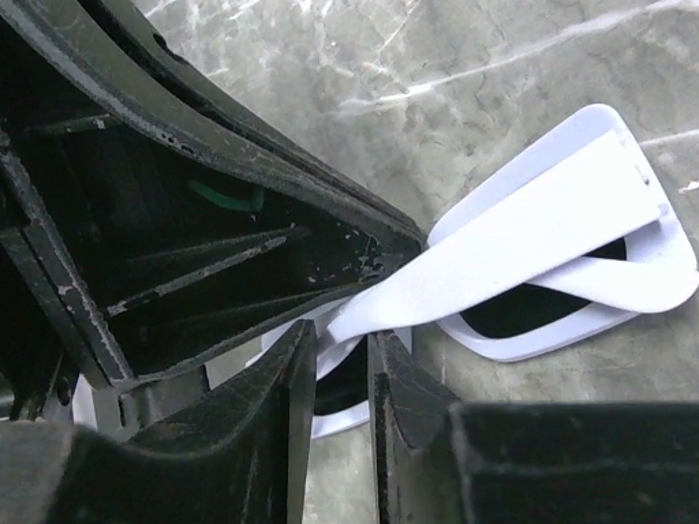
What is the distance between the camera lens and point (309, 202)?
0.123 meters

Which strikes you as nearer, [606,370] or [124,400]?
[606,370]

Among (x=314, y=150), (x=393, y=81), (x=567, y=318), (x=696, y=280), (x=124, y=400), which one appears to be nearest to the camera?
(x=696, y=280)

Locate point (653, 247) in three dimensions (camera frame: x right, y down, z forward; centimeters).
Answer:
(6.1, -0.3, 10.5)

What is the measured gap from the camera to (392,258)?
0.143m

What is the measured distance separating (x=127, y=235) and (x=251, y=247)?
27 mm

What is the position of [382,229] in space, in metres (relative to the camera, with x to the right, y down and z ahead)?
(0.009, -0.008, 0.137)

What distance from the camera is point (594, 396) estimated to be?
12.4cm

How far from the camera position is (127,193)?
0.374 ft

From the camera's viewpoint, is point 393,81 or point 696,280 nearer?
point 696,280

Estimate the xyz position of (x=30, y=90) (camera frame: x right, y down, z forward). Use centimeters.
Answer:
(-5.4, -2.9, 9.2)

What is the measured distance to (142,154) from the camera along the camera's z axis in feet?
0.360

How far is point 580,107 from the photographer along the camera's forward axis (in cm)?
12.6

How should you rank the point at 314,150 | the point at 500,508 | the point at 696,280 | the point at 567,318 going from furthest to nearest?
1. the point at 314,150
2. the point at 567,318
3. the point at 696,280
4. the point at 500,508

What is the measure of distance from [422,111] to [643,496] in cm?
13.7

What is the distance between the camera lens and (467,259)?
12.0 centimetres

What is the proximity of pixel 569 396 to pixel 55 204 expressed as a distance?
0.119m

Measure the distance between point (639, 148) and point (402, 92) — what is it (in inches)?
2.90

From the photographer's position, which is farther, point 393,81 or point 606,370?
point 393,81

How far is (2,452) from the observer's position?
4.0 cm

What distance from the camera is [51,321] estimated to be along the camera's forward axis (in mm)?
111

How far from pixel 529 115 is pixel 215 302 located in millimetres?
93
